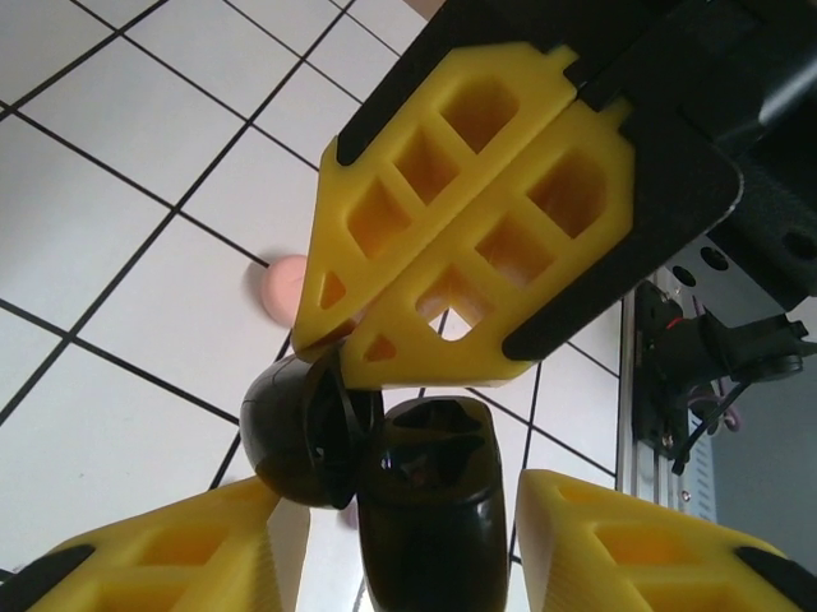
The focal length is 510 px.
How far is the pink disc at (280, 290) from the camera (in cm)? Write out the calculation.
Physical span ≈ 4.1 cm
Opposite edges: (274, 320), (288, 256)
Span in pixels = √((288 − 274)² + (320 − 256)²) = 66 px
Depth = focal length × physical span / span in pixels = 510 × 4.1 / 66 = 31.7 cm
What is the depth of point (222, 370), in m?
0.289
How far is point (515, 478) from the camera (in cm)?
37.0
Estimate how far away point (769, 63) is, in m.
0.064
